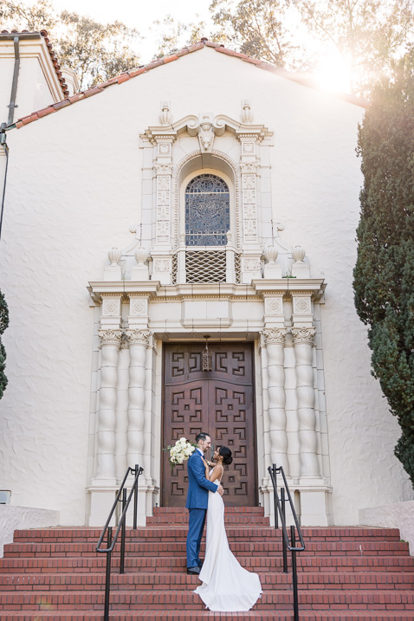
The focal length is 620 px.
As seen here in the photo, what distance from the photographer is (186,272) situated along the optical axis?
411 inches

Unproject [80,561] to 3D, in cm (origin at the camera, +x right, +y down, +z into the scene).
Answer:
(-147, 292, 712)

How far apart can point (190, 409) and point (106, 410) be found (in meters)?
1.45

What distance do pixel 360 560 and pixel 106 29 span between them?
59.0 ft

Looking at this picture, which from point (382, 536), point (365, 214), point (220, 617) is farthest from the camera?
point (365, 214)

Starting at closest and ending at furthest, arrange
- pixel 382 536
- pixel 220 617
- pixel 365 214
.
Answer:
pixel 220 617 → pixel 382 536 → pixel 365 214

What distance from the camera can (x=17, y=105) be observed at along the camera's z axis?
39.6 feet

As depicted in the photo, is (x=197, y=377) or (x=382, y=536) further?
(x=197, y=377)

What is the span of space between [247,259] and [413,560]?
211 inches

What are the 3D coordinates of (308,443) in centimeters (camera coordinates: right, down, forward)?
(154, 202, 932)

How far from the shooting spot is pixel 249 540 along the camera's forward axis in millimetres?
7770

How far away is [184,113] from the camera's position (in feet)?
37.9

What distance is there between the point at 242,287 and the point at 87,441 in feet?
11.6

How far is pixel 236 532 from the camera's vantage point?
7.85m

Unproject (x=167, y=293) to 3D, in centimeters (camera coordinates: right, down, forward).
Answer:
(-66, -29, 1023)

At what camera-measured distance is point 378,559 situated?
7113 millimetres

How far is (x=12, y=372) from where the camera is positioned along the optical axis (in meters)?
10.1

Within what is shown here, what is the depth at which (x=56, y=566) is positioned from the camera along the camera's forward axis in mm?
7117

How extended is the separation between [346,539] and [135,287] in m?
4.91

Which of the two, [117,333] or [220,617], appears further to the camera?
[117,333]

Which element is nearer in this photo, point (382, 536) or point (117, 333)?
point (382, 536)

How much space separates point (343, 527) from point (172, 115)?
774cm

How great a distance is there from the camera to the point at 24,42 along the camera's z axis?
1241 cm
